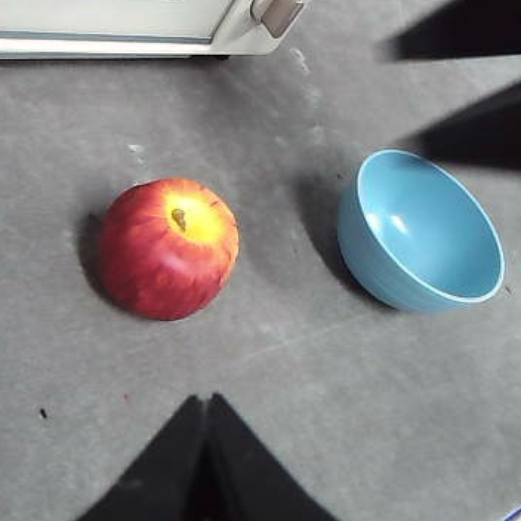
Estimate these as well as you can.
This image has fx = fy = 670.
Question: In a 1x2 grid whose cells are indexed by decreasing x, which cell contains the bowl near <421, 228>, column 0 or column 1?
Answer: Column 0

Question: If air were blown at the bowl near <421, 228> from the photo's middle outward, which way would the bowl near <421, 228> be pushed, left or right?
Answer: Right

